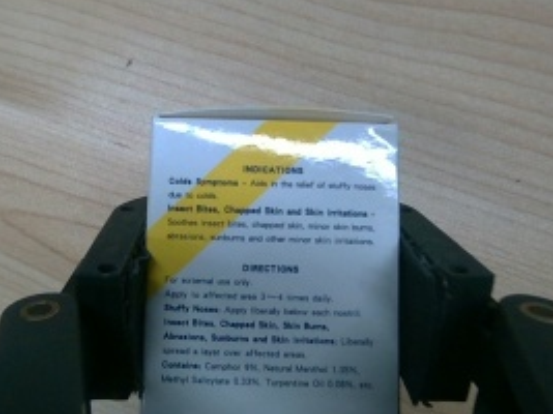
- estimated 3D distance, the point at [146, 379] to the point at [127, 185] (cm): 7.5
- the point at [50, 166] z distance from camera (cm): 13.5
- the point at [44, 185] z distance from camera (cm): 13.4
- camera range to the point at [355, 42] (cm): 15.0
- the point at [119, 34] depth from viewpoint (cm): 14.3
